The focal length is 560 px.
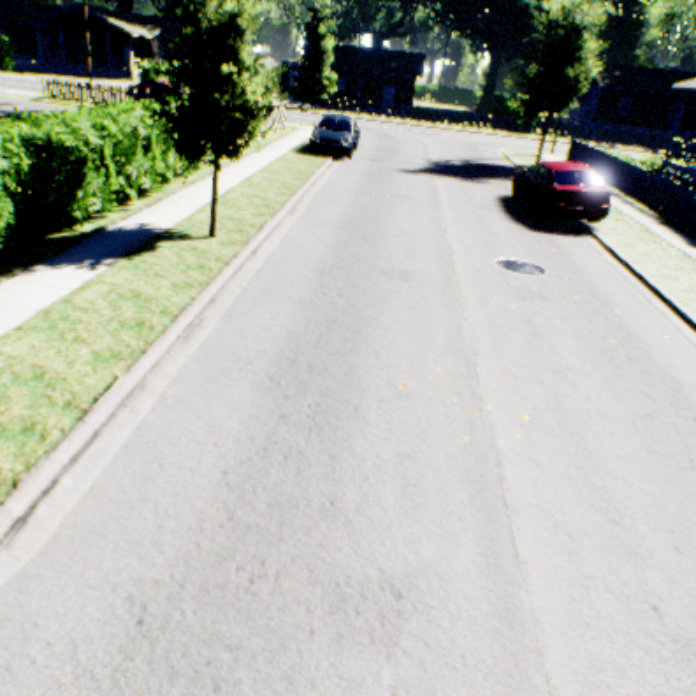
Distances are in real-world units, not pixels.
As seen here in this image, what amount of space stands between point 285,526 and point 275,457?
972 mm

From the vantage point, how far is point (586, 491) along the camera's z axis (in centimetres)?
617

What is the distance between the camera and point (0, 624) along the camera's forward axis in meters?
4.02

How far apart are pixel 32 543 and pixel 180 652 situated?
5.49 ft

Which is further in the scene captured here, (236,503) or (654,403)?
(654,403)

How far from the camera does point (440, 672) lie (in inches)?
164

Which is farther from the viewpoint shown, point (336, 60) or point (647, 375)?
point (336, 60)

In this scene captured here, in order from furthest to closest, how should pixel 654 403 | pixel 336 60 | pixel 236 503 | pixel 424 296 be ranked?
pixel 336 60 → pixel 424 296 → pixel 654 403 → pixel 236 503

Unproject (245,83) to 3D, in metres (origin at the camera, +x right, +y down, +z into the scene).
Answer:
(-2.02, -5.21, 10.71)

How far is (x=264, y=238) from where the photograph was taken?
12.9 metres

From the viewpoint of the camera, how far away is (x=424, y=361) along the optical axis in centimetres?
838

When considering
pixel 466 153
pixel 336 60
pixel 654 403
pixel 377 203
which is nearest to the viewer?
pixel 654 403

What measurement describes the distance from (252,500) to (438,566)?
1.81 metres

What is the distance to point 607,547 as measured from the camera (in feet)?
18.0

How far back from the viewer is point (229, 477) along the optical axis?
569cm

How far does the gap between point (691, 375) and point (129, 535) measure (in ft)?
27.7

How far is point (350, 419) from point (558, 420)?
270 centimetres

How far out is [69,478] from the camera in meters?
5.40

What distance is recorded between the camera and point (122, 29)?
54.0m

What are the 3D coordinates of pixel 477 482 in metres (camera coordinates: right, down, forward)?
(1.36, 1.40, 6.08)

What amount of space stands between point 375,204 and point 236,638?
14811mm

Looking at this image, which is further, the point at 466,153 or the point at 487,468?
the point at 466,153

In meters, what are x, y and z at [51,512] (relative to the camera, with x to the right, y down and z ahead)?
(-2.64, 1.46, 5.01)
